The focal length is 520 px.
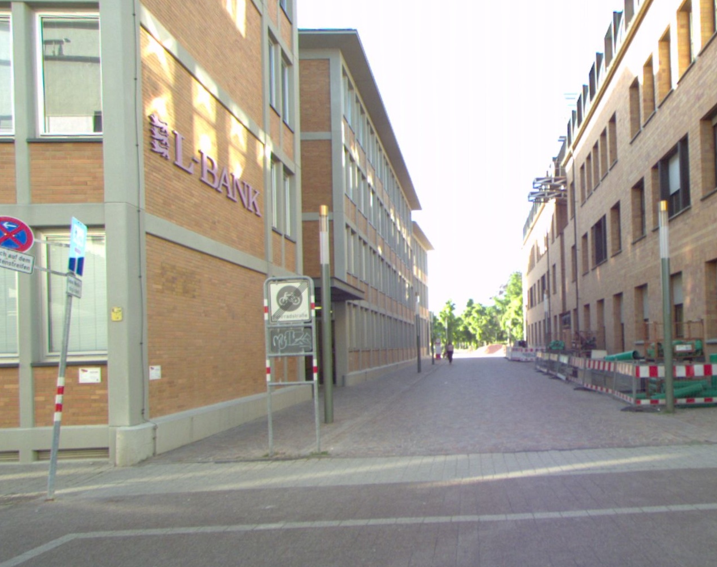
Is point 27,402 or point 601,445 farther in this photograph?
point 27,402

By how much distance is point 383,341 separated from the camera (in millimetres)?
29485

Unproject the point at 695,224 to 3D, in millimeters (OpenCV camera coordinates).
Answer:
(9057, -1686, 12456)

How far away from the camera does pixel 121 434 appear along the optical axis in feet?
27.2

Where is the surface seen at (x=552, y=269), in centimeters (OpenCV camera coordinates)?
(1491, -119, 3758)

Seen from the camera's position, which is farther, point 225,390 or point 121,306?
point 225,390

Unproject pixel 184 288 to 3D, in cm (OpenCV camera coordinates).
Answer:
(-286, 15, 1029)

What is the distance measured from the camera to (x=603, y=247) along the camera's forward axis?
77.2 feet

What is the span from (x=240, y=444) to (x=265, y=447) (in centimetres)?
68

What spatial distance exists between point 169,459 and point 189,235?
3963 mm

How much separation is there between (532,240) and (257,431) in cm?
4425

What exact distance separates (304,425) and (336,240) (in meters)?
11.1

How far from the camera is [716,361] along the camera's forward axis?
10031mm

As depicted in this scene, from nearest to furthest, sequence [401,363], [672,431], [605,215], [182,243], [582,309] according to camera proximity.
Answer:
[672,431], [182,243], [605,215], [582,309], [401,363]

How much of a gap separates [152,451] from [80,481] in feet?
2.92

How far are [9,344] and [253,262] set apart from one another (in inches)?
200

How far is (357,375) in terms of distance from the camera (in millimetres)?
21582

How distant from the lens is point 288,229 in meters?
16.1

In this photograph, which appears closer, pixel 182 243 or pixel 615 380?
pixel 182 243

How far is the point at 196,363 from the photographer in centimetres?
1044

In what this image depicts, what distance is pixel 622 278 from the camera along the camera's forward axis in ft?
62.9

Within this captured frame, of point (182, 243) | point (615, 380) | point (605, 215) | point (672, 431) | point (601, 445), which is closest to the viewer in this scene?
point (601, 445)

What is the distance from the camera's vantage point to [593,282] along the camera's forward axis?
2411 centimetres
